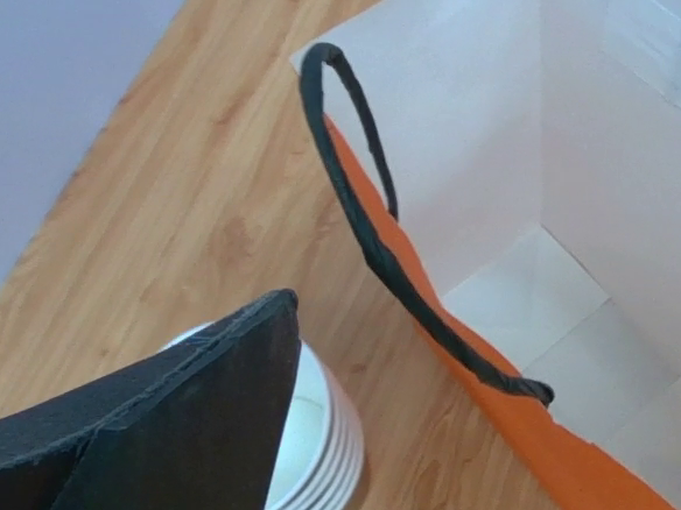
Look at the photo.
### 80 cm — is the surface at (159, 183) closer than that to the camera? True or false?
True

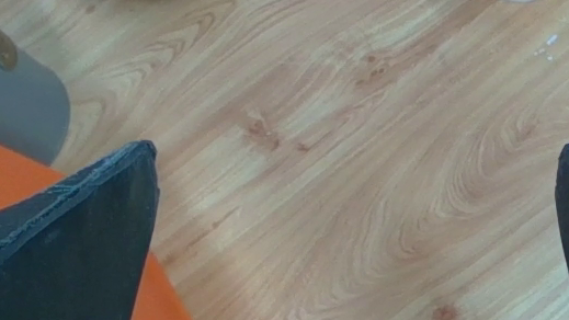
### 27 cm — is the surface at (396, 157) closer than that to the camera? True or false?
False

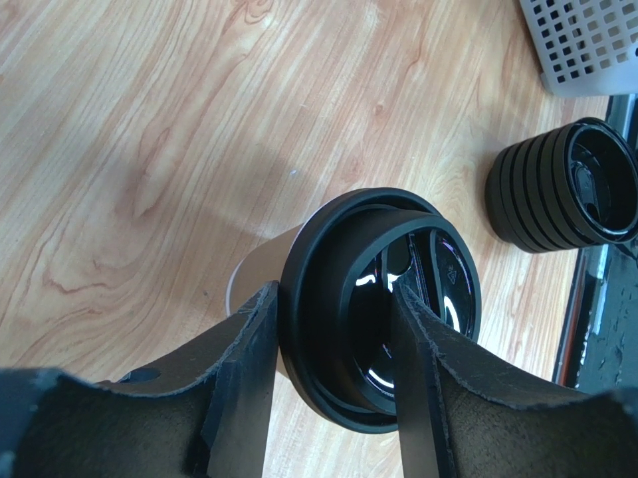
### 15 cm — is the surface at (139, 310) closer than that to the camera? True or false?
False

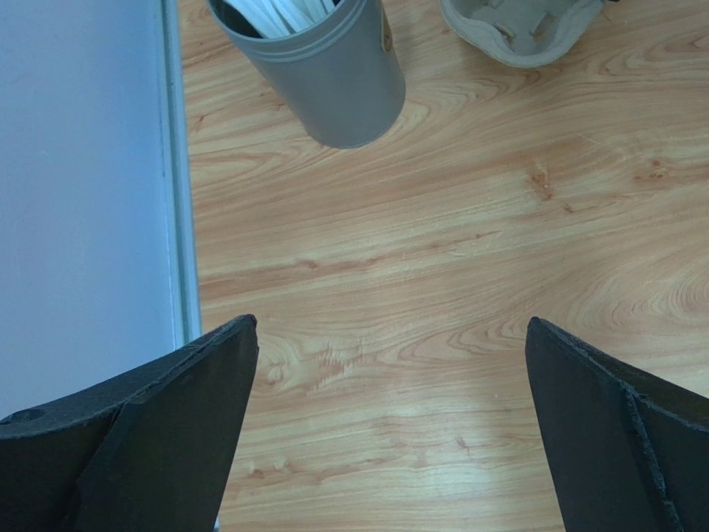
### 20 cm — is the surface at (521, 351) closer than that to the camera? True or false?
False

